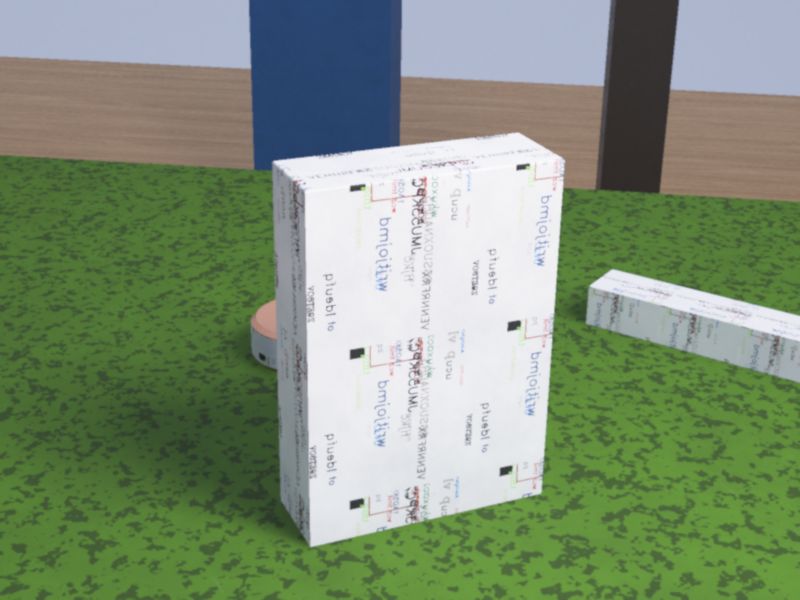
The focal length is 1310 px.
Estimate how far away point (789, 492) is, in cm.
89.2
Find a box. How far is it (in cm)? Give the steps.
Position in the image: (413, 330)
Endpoints: (417, 145), (426, 519)
Apparent size = √((426 - 417)² + (519 - 145)²) = 374 px
Real size ≈ 24.3 cm
Depth = focal length · real size / apparent size = 1310 · 24.3 / 374 = 85.1 cm
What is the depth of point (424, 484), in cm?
84.1
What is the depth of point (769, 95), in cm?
539.7
